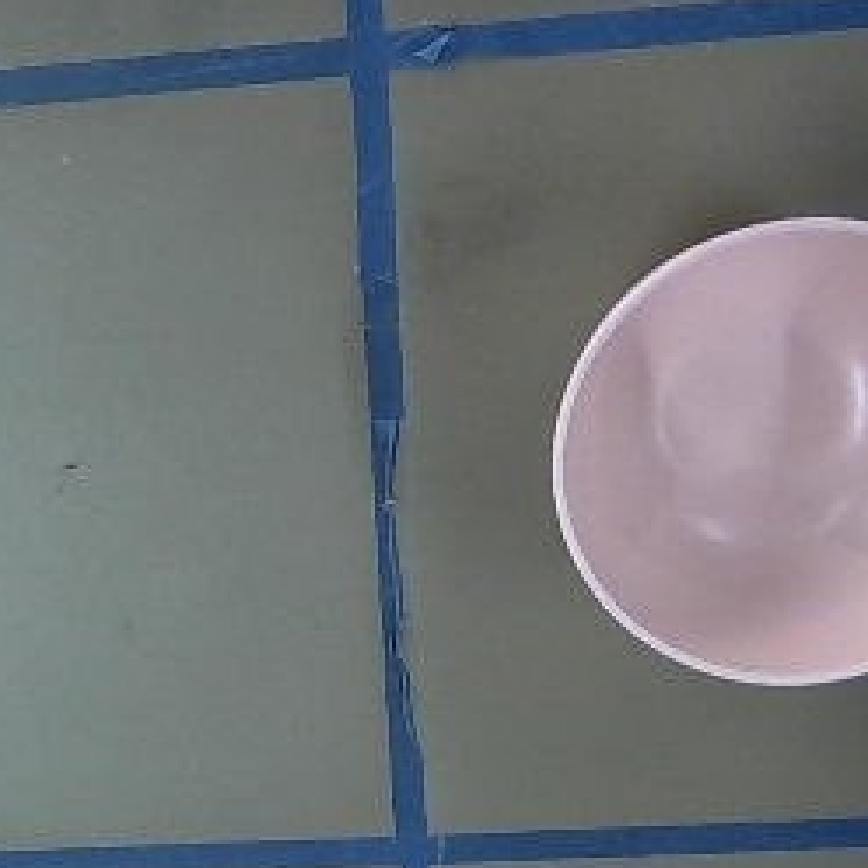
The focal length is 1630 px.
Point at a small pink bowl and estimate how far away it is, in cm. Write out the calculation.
Location: (803, 446)
Edge pixels: (803, 218), (803, 684)
Size in the image = 684 - 218 = 466 px
Physical size ≈ 11.8 cm
Depth = focal length · physical size / size in the image = 1630 · 11.8 / 466 = 41.3 cm
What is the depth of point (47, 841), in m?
0.51
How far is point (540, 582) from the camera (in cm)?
47.1
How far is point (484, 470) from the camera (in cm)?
46.3
